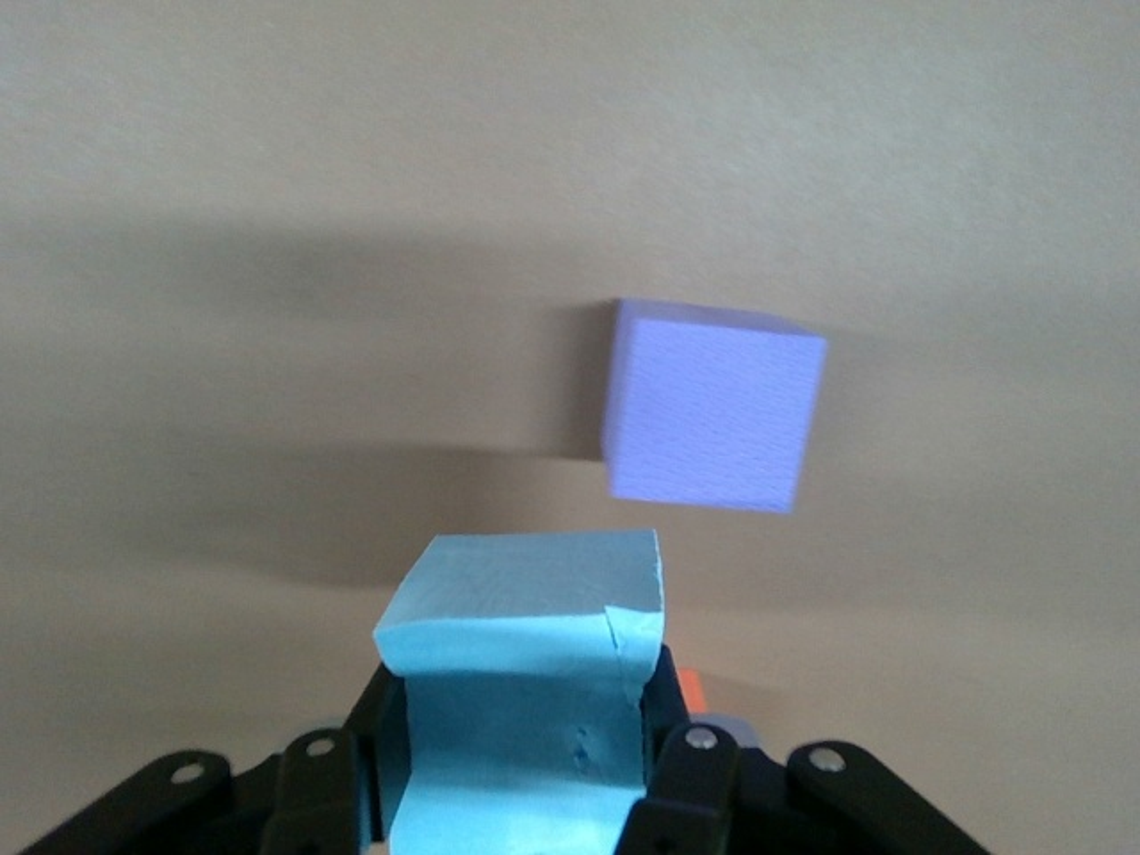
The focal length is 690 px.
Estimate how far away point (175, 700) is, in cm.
31.6
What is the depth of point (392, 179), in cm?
24.8
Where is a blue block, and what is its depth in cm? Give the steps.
Location: (521, 640)
Edges: (408, 692), (642, 692)
Span in the image = 642 - 408 = 234 px
Real span ≈ 4.9 cm
Depth = focal length × real span / span in the image = 690 × 4.9 / 234 = 14.4 cm
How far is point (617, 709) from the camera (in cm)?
14.2
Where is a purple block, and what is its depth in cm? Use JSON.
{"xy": [715, 387], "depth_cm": 21.2}
